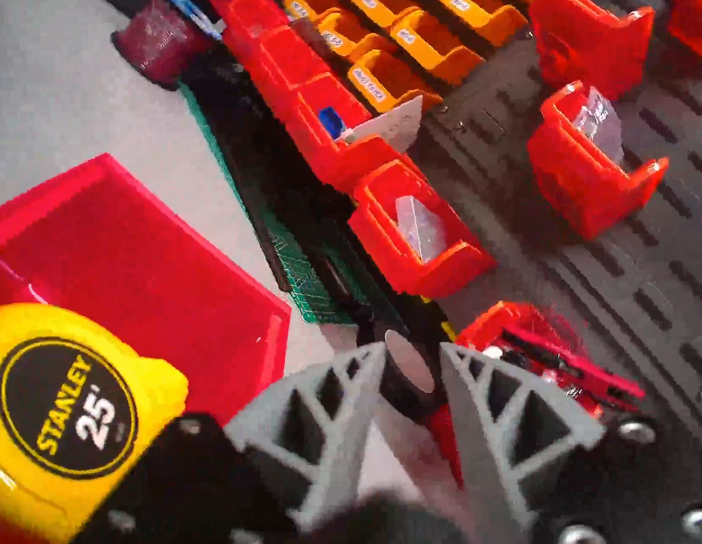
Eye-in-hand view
point (367, 263) to point (581, 195) depth separation (millimetres) = 308
est. distance point (581, 195) to point (367, 263) (millimetres) = 352
measured depth of point (229, 294) (millimetres) = 187
